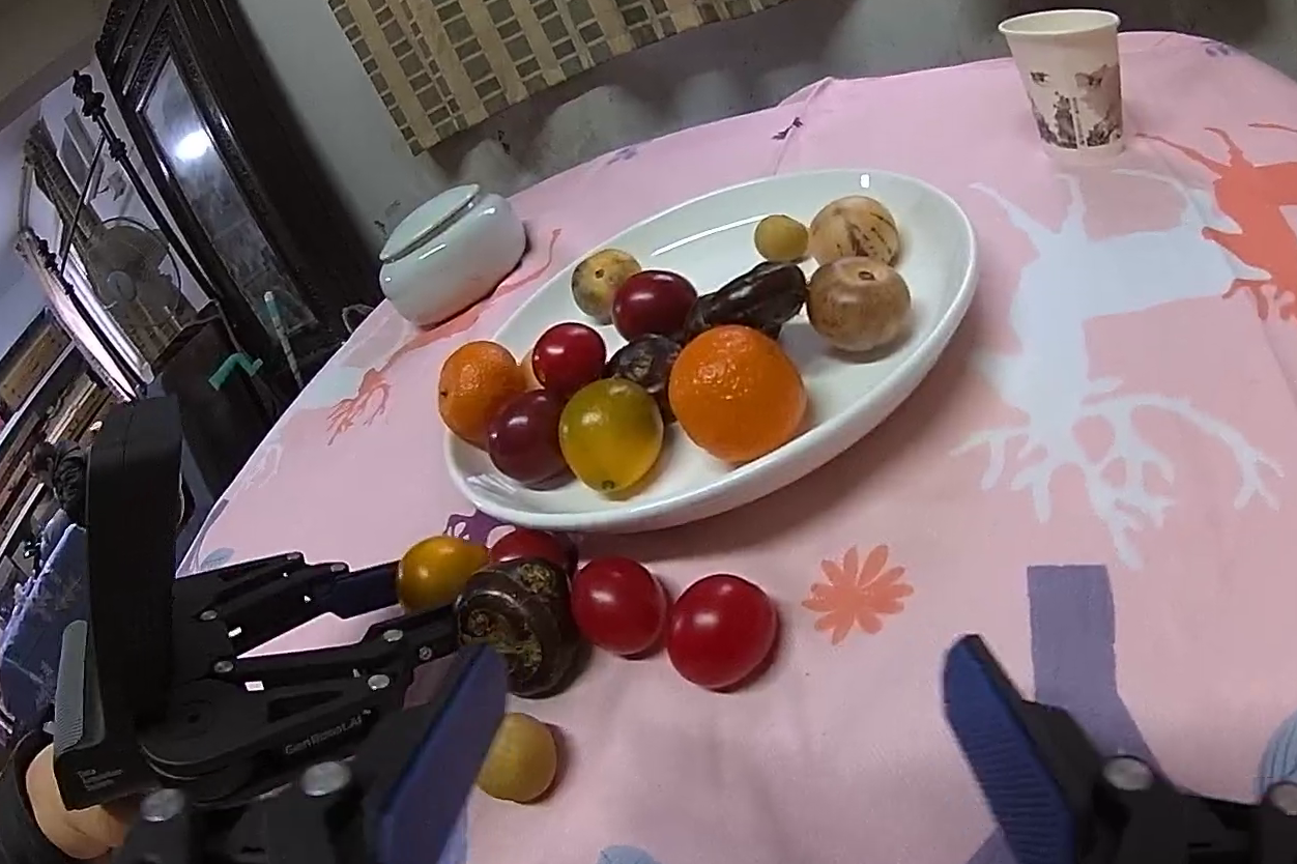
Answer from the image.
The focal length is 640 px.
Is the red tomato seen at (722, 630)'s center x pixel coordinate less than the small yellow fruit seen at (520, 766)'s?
No
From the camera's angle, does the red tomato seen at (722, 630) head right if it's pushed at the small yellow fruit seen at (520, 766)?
No
